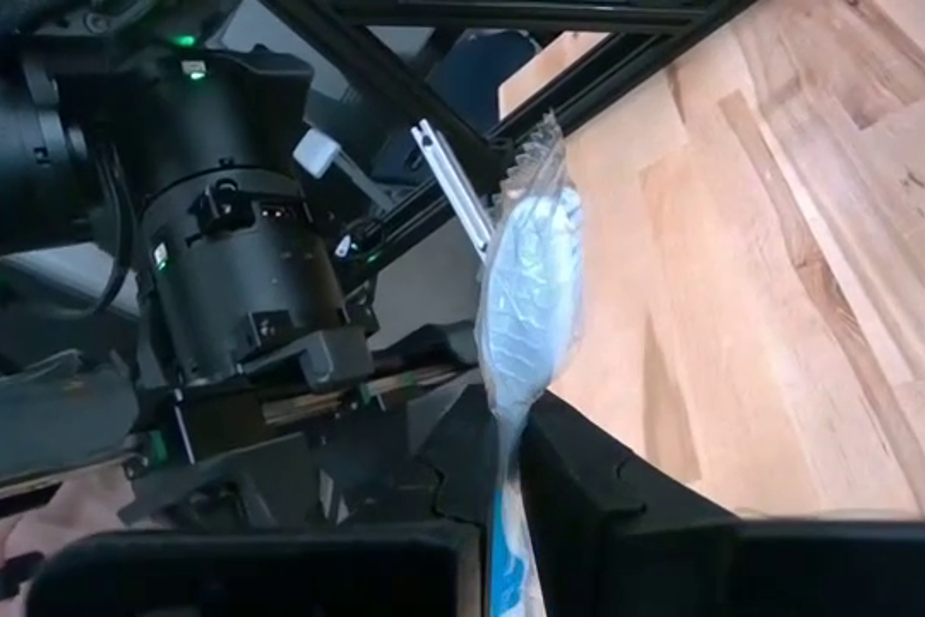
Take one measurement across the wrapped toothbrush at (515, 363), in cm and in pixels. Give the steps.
Actual size ≈ 1.4 cm
Opposite edges: (479, 359), (561, 369)
Size in pixels = √((561 − 479)² + (369 − 359)²) = 83 px
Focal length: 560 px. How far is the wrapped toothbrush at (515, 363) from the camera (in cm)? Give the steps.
Depth = focal length × actual size / size in pixels = 560 × 1.4 / 83 = 9.4 cm
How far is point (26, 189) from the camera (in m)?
0.161
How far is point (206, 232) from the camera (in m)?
0.168
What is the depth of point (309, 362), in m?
0.164
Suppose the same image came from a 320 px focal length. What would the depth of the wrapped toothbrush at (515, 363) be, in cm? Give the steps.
Depth = focal length × actual size / size in pixels = 320 × 1.4 / 83 = 5.4 cm
